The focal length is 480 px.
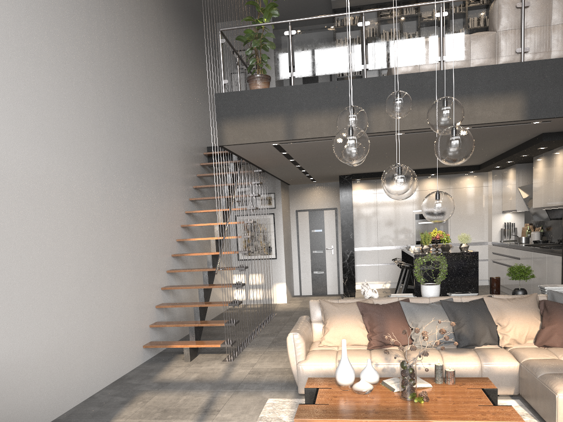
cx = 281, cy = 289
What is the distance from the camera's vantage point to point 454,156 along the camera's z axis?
2920 millimetres

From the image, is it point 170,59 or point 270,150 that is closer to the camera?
point 270,150

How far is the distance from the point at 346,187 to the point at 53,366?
6.99m

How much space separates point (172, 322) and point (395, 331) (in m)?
3.13

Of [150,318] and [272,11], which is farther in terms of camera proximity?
[150,318]

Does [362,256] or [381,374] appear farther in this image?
[362,256]

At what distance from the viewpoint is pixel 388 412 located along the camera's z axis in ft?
10.6

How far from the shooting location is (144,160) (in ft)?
21.2

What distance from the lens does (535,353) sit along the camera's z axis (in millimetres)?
4332

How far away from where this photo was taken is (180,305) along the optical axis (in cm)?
657

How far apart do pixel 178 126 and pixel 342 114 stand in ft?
16.8

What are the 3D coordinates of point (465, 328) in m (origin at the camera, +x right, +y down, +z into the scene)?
(1.81, 0.38, 4.71)

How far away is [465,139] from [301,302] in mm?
7820

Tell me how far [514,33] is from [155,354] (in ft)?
18.9

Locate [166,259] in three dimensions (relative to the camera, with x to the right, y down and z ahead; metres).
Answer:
(-1.69, -0.44, 7.06)

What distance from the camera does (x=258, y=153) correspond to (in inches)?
253

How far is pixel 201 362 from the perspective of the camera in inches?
240

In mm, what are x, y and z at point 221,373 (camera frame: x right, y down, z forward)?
(-696, 978, 5560)

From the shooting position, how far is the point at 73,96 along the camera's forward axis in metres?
4.89

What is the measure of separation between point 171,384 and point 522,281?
583 centimetres

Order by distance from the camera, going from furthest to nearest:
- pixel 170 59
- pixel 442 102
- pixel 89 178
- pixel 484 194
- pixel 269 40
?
pixel 484 194, pixel 170 59, pixel 269 40, pixel 89 178, pixel 442 102

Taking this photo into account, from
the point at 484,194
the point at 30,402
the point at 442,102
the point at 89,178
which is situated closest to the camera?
the point at 442,102

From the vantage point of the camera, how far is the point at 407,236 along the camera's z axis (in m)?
10.1
